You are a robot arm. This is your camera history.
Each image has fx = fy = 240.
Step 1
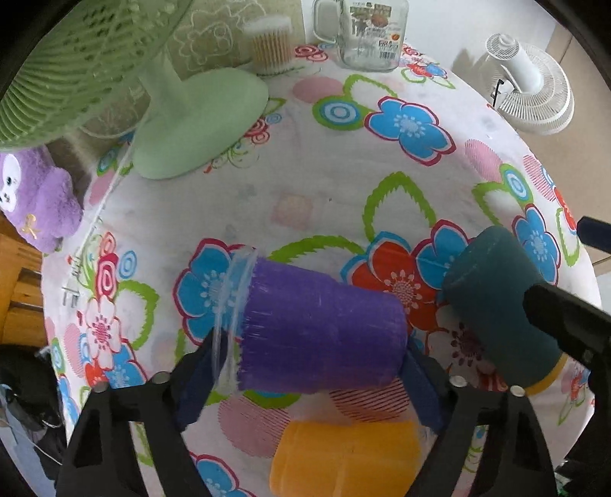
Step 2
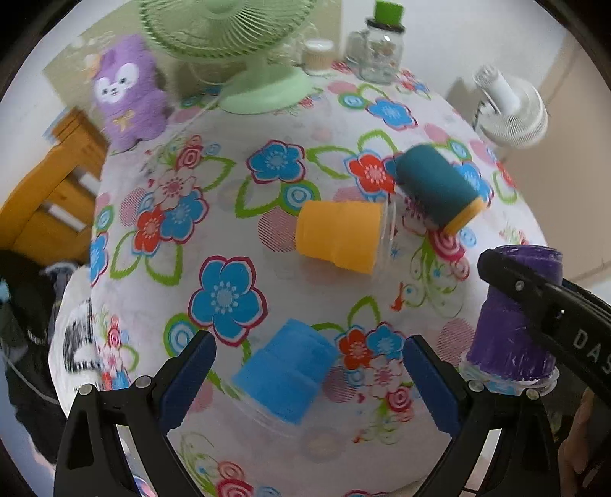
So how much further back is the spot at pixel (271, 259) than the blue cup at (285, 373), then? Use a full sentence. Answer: Seen from the camera, the spot at pixel (271, 259) lies further off than the blue cup at (285, 373) by about 8.7 centimeters.
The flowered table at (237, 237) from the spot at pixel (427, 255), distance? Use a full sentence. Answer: The estimated distance from the spot at pixel (427, 255) to the flowered table at (237, 237) is 21.4 centimeters.
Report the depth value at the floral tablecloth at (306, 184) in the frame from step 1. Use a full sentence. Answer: The floral tablecloth at (306, 184) in the frame from step 1 is at a depth of 17.1 centimeters.
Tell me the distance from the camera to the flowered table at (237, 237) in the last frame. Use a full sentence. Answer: The z-distance from the camera to the flowered table at (237, 237) in the last frame is 25.0 centimeters.
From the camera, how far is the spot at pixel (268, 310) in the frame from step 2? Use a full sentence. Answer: Along the camera's viewing axis, the spot at pixel (268, 310) in the frame from step 2 is 22.7 centimeters out.
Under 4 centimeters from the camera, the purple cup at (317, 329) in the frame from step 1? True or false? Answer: false
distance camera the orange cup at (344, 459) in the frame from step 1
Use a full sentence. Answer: Looking through the camera, the orange cup at (344, 459) in the frame from step 1 is about 8.1 centimeters away.
